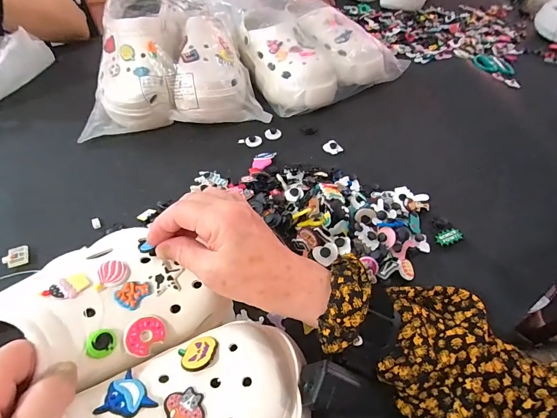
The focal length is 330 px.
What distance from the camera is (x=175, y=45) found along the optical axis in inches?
24.58

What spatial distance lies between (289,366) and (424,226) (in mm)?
256

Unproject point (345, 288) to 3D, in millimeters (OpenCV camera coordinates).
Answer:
(51, 59, 244)

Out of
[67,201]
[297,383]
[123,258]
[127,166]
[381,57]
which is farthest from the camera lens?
[381,57]

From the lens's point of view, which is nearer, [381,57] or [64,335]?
[64,335]

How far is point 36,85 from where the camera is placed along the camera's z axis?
2.264ft

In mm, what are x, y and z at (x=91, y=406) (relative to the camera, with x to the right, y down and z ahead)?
(-109, 116, 205)

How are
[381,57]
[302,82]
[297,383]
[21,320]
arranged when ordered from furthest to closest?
[381,57] → [302,82] → [297,383] → [21,320]

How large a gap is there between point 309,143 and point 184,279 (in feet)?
1.115

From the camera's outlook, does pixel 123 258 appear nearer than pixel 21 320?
No

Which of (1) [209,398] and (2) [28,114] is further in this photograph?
(2) [28,114]

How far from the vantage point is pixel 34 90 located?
2.230 feet

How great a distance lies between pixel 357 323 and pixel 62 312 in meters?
0.203

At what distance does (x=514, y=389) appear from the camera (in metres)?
0.232

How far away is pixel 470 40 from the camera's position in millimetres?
830

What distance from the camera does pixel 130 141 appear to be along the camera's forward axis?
0.555m

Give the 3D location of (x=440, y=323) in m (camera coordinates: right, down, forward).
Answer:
(0.130, 0.091, 0.257)

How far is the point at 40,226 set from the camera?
1.423 feet

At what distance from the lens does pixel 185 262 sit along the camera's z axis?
25.9 cm

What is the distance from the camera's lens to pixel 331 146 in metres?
0.530

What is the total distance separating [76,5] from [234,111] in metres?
0.579

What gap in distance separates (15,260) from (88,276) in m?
0.196

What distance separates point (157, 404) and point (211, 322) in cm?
10.4
